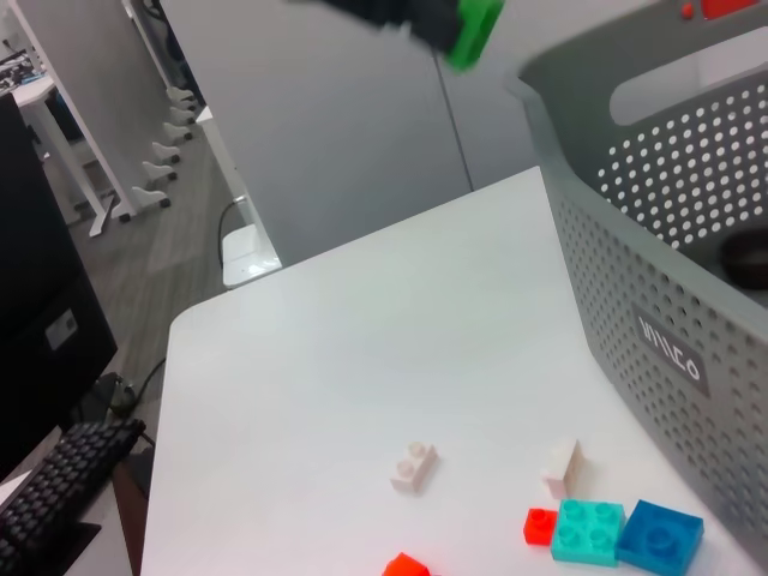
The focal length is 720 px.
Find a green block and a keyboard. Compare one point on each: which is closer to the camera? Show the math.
Green block: pixel (588, 528), depth ≈ 35.2 cm
Keyboard: pixel (52, 498), depth ≈ 83.1 cm
Compare the depths: 35.2 < 83.1
Closer: green block
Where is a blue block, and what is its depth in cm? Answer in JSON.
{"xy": [660, 539], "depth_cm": 33.6}
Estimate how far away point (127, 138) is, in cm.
361.5
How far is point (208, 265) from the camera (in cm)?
256.1
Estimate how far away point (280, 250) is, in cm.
85.2
